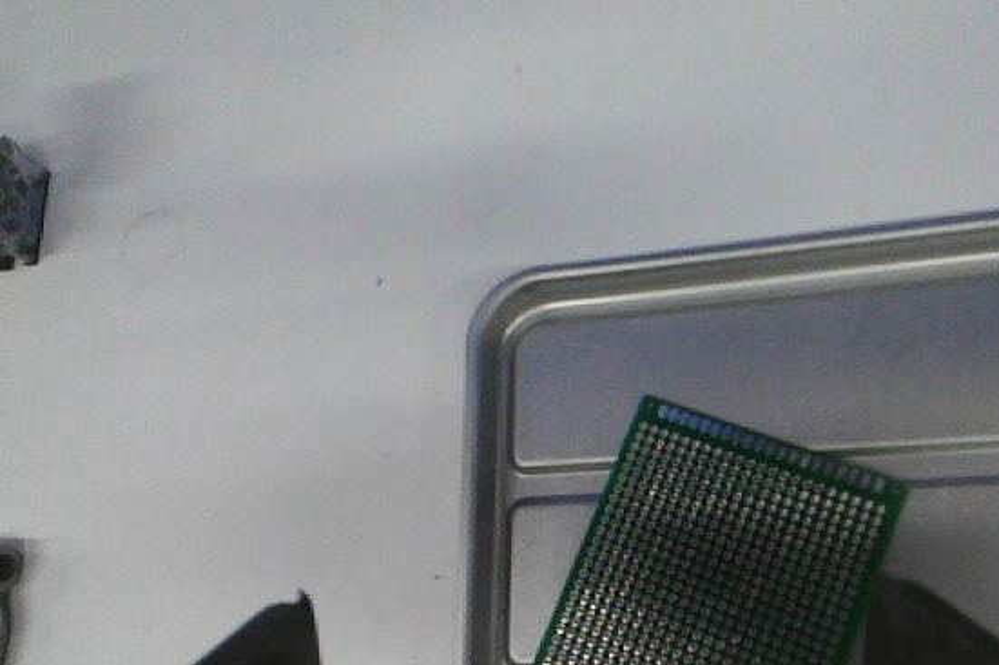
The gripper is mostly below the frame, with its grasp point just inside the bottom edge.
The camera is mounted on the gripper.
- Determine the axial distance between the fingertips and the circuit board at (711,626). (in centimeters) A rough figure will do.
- 6 cm
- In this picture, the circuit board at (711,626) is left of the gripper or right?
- right
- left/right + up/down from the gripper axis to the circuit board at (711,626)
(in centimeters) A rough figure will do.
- 3 cm right, then 4 cm down
